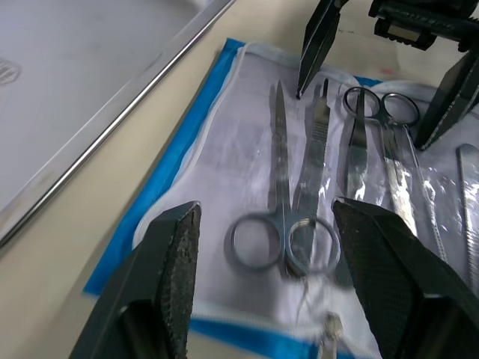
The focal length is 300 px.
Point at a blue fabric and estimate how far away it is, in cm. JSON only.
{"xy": [160, 181], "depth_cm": 14.1}
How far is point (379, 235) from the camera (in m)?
0.071
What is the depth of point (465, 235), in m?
0.136
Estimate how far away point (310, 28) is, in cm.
16.8
